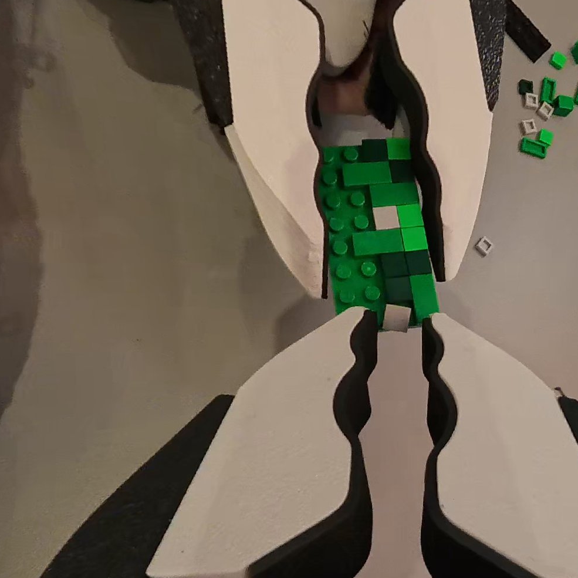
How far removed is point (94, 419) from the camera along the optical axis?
223 millimetres

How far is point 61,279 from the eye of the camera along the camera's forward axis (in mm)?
237

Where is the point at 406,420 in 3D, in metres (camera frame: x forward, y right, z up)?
(0.227, 0.060, -0.067)

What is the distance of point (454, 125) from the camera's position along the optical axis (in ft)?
0.489

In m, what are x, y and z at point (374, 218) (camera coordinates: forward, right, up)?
(0.154, 0.029, 0.022)

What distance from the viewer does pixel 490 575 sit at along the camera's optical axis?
0.186 ft

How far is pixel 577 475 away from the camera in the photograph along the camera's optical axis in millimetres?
65

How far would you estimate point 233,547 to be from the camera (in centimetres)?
6.5

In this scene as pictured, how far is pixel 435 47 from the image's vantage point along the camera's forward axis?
0.149 metres

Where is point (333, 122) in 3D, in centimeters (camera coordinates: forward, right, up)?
(26.4, 2.7, 8.6)

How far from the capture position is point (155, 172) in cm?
25.1

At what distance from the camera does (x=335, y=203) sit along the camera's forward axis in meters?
0.157
